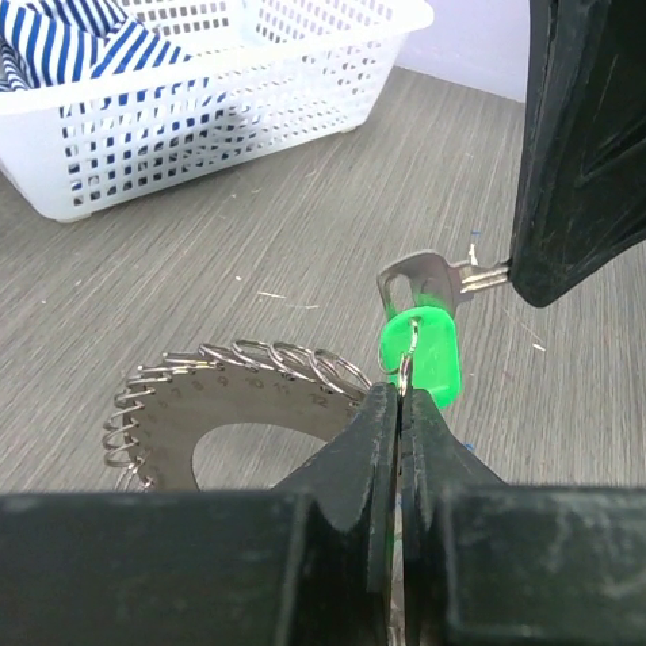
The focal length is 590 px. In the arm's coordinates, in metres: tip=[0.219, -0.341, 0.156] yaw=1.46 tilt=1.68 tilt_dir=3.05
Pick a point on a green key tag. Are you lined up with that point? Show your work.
Green key tag: at (434, 371)
Where the gripper would land if lowered vertically: (354, 608)
Gap right in the picture: about 0.010 m
Gap up in the picture: about 0.014 m
Picture right, in the arm's axes = (cos(yaw), sin(yaw)) = (cos(1.46), sin(1.46)) = (0.111, 0.994)
Picture up, in the arm's axes = (-sin(yaw), cos(yaw)) = (-0.994, 0.111)
Move = gap right * picture right + gap up * picture up = 0.010 * (0.111, 0.994) + 0.014 * (-0.994, 0.111) = (-0.013, 0.011) m
New position = tip + move = (0.219, -0.341) + (-0.013, 0.011) = (0.206, -0.330) m
Distance to move = sqrt((-0.013)^2 + 0.011^2) = 0.017 m
Lined up (within 0.02 m)? 0.017 < 0.02, so yes
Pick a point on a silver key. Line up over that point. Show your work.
Silver key: at (444, 283)
Where the gripper would land if lowered vertically: (354, 608)
Gap right in the picture: about 0.011 m
Gap up in the picture: about 0.032 m
Picture right, in the arm's axes = (cos(yaw), sin(yaw)) = (cos(1.46), sin(1.46)) = (0.111, 0.994)
Picture up, in the arm's axes = (-sin(yaw), cos(yaw)) = (-0.994, 0.111)
Move = gap right * picture right + gap up * picture up = 0.011 * (0.111, 0.994) + 0.032 * (-0.994, 0.111) = (-0.031, 0.014) m
New position = tip + move = (0.219, -0.341) + (-0.031, 0.014) = (0.188, -0.327) m
Distance to move = sqrt((-0.031)^2 + 0.014^2) = 0.034 m
Lined up already (within 0.02 m)? 0.034 >= 0.02, so no
